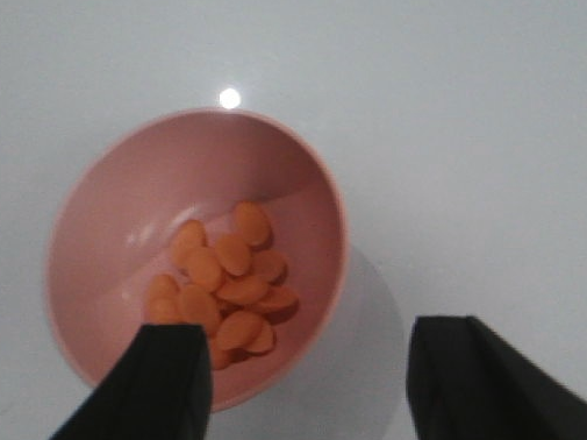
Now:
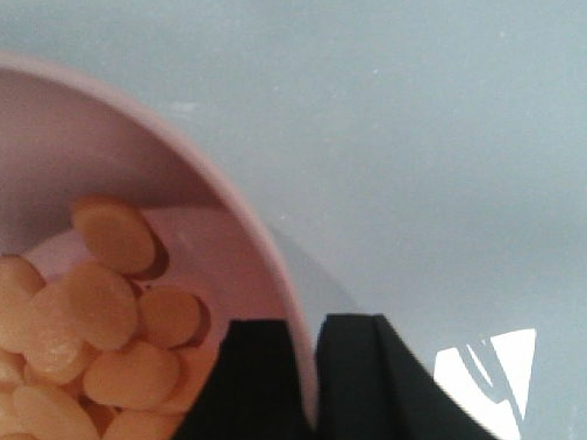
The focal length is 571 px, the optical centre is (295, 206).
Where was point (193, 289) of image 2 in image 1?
[282, 253]
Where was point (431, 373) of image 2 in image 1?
[415, 295]
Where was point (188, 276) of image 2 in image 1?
[279, 247]
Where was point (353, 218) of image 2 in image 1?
[366, 213]
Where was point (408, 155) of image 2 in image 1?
[392, 181]
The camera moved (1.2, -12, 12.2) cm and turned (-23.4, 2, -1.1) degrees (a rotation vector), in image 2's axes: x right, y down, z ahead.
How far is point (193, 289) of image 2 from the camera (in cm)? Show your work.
Same point in image 1: (282, 253)
Lens distortion: small
Corrected for the turn = (282, 253) rotated by (23.4, -2, 1.1) degrees = (262, 12)
Disparity in y = 12 - 289 = -277 px
Pixels from centre = 12 - 206 = -194 px
Depth = (focal length * move down - pixels from centre * move ahead) / disparity = (571 * (-12) - (-194) * 12.2) / (-277) = (-6852 - (-2366.8)) / (-277) = -4485.2 / (-277) = 16.2 cm
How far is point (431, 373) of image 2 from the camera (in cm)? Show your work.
Same point in image 1: (415, 295)
Lens distortion: small
Corrected for the turn = (415, 295) rotated by (23.4, -2, 1.1) degrees = (397, 60)
Disparity in y = 60 - 373 = -313 px
Pixels from centre = 60 - 206 = -146 px
Depth = (focal length * move down - pixels from centre * move ahead) / disparity = (571 * (-12) - (-146) * 12.2) / (-313) = (-6852 - (-1781.2)) / (-313) = -5070.8 / (-313) = 16.2 cm
